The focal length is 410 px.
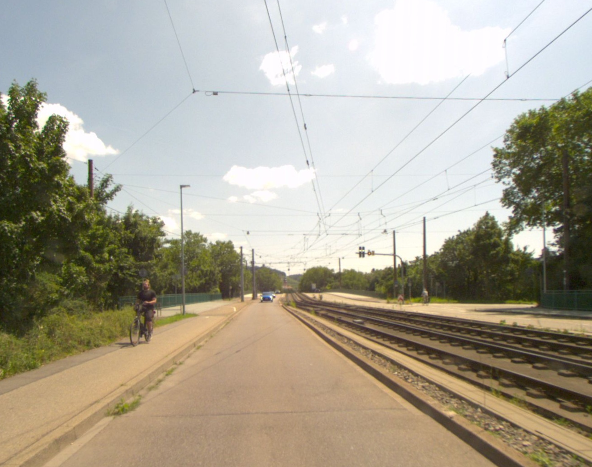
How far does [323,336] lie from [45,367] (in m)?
8.29

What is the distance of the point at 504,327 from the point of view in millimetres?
14859

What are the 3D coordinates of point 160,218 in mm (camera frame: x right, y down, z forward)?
(-11990, -1199, 35560)

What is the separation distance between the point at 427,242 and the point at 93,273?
147 feet

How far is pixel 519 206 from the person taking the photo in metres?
37.7

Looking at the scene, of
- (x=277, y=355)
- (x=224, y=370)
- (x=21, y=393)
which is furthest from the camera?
(x=277, y=355)

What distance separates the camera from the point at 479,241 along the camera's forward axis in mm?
57418

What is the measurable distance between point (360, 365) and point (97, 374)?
5200mm

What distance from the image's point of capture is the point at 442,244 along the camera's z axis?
63.6 metres

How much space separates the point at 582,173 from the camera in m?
32.2

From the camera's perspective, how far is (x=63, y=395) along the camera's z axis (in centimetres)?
576

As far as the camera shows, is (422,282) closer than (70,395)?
No

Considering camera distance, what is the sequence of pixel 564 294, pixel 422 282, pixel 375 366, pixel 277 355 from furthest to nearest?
pixel 422 282
pixel 564 294
pixel 277 355
pixel 375 366

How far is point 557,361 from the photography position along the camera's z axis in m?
9.53

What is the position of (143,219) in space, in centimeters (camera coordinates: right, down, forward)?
(-1428, -117, 3749)

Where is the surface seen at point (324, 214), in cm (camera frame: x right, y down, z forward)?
(182, -122, 3094)

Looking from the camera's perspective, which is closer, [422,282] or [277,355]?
[277,355]

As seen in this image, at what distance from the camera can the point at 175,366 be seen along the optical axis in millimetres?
9102

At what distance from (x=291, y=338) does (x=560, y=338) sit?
7.89 m

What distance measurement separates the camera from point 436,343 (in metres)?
11.8

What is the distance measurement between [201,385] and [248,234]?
124 ft

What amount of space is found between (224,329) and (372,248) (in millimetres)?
28139

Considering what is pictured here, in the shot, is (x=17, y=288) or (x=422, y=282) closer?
(x=17, y=288)
